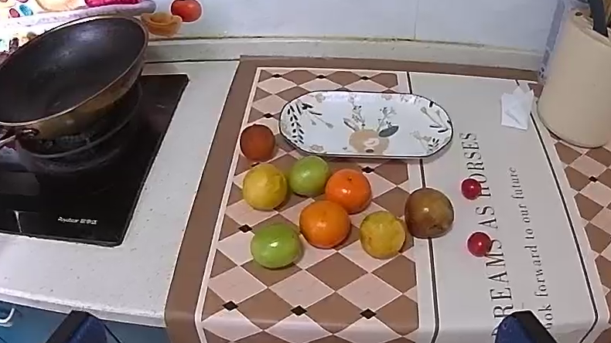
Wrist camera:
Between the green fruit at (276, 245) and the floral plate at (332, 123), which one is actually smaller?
the green fruit

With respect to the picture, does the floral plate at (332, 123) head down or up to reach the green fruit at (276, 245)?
down

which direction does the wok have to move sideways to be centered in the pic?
right

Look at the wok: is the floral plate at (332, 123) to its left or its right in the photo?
right

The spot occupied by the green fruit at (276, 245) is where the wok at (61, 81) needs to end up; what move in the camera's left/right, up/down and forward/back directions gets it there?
41.4 cm to the right, 26.1 cm down, 21.3 cm back

